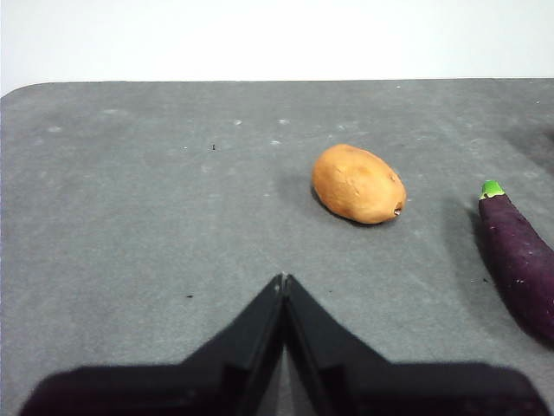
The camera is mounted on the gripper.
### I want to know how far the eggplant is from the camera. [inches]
Roughly 10.7 inches.

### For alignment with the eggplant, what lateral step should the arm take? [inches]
Right: 6.4 inches.

